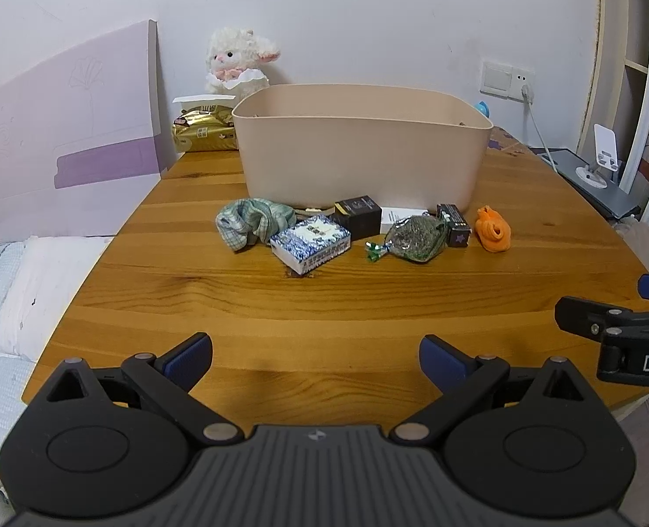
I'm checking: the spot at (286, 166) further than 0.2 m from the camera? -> Yes.
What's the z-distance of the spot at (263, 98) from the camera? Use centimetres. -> 43.5 cm.
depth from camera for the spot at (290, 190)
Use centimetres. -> 36.1 cm.
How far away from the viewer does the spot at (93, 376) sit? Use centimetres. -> 7.2 cm.
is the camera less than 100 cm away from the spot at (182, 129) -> Yes.
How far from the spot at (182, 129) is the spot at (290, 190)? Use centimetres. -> 33.0 cm.
